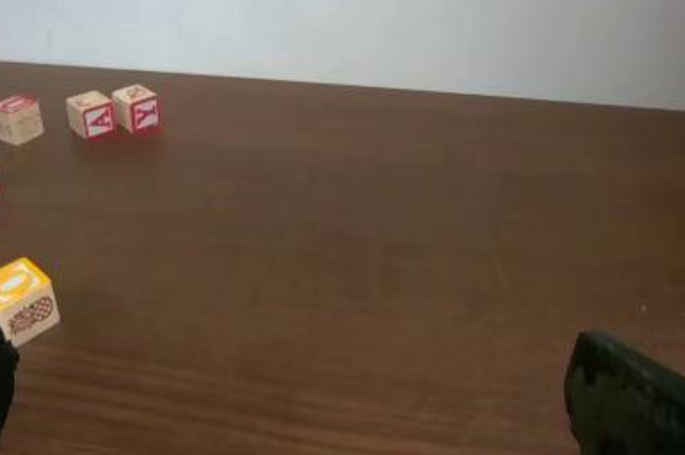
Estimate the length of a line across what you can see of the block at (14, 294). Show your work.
Physical size ≈ 4.1 cm
Edge pixels: (2, 269), (35, 336)
Size in pixels = √((35 - 2)² + (336 - 269)²) = 75 px
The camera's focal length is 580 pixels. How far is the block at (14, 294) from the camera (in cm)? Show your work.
Depth = focal length · physical size / size in pixels = 580 · 4.1 / 75 = 31.7 cm
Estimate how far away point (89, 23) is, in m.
0.629
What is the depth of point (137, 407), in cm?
27.8
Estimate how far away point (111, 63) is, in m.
0.649
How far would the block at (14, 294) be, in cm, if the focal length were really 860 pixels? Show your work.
Depth = focal length · physical size / size in pixels = 860 · 4.1 / 75 = 47.0 cm
